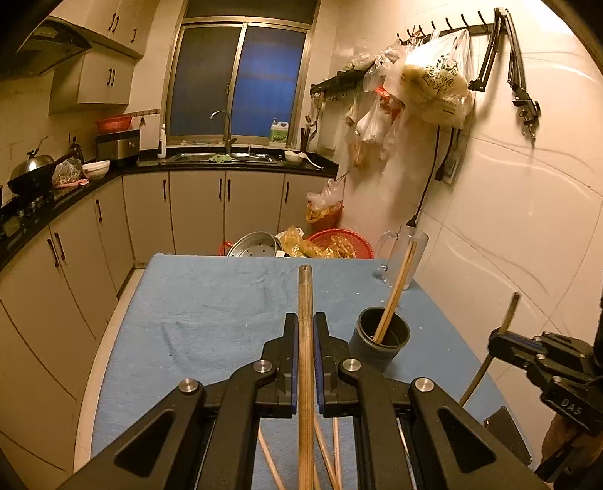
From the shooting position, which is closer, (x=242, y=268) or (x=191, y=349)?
(x=191, y=349)

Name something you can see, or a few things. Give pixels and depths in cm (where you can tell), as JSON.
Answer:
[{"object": "blue-clothed table", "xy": [209, 302], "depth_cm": 42.1}, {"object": "dark round utensil holder", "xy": [380, 343]}, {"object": "wooden chopstick", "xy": [304, 302], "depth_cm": 12.3}]

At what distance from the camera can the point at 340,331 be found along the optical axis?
415 mm

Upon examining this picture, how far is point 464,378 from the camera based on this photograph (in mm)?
327

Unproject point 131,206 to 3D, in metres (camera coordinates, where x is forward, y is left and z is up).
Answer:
(1.263, 1.125, 0.275)

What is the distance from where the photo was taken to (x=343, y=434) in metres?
0.237

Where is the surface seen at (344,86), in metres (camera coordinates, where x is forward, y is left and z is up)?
(1.221, -0.266, 0.996)

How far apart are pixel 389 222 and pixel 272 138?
1.318 meters

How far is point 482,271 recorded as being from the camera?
1.630 ft

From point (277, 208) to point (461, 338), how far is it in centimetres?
130.0

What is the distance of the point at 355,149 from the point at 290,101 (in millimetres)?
1031

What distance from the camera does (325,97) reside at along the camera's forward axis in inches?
61.45

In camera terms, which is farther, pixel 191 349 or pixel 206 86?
pixel 206 86

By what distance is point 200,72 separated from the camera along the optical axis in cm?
144.6

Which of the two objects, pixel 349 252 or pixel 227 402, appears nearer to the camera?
pixel 227 402

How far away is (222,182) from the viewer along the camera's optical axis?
136.2 cm

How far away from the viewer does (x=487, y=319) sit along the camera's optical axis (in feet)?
1.492

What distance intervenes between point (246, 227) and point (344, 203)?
65.2 cm
